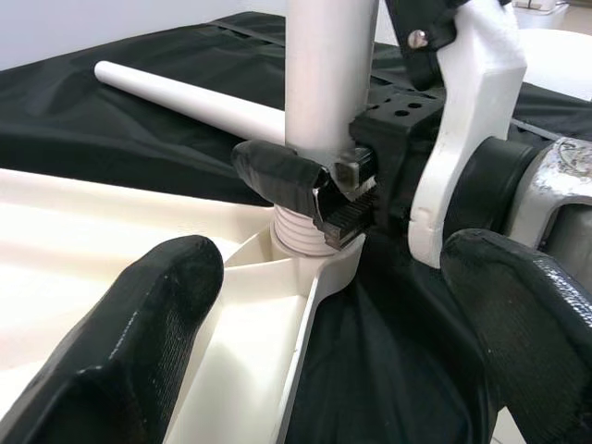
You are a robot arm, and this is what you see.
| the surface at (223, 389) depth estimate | 161 millimeters. |
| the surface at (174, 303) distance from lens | 72 millimeters. |
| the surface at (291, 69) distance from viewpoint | 150 millimeters. |
